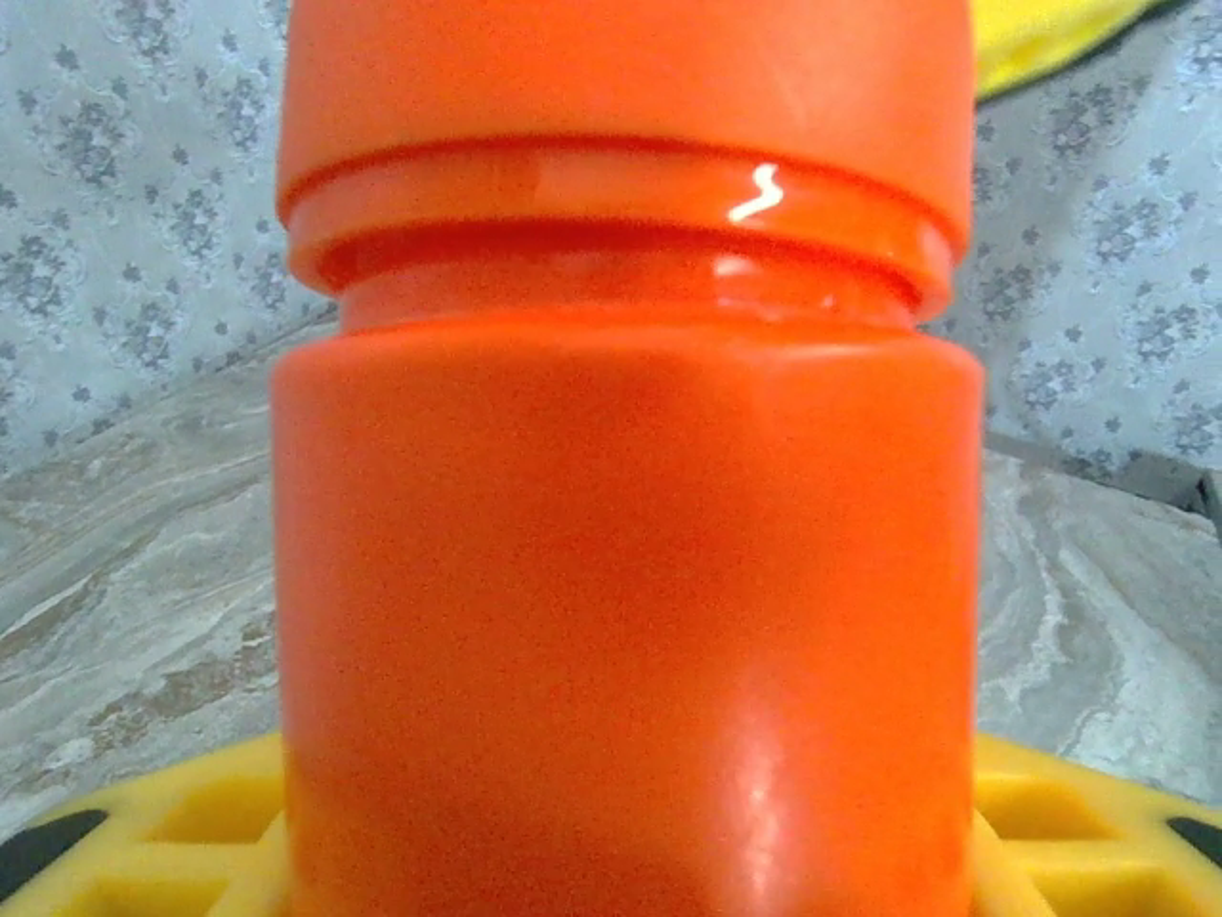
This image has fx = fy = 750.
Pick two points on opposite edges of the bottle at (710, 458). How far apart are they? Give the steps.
Real span ≈ 5.2 cm
Edge pixels: (273, 458), (978, 458)
Apparent span = 978 - 273 = 705 px
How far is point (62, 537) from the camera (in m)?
0.411
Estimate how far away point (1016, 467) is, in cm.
57.2
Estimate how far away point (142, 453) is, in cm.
47.6
